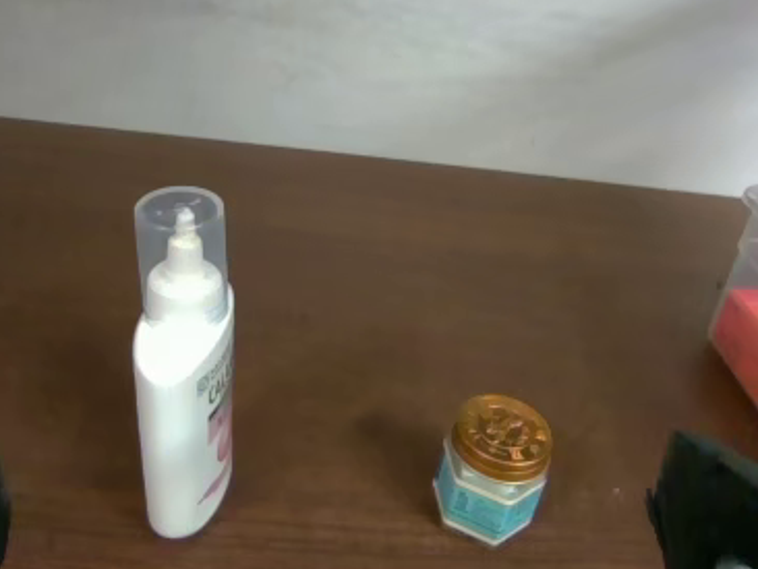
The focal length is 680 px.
1. In a mirror-image copy of this photo, is the white bottle at pixel 185,325 to the left or right of the small gold-lidded jar at pixel 489,481?
A) left B) right
B
2. To set a sponge in the same half of the image as the white bottle at pixel 185,325, should the robot put it in the right or left half?
A) right B) left
B
3. With image rows numbered from the top starting at zero, is the row number of the white bottle at pixel 185,325 larger than that of the small gold-lidded jar at pixel 489,481?
A) no B) yes
A
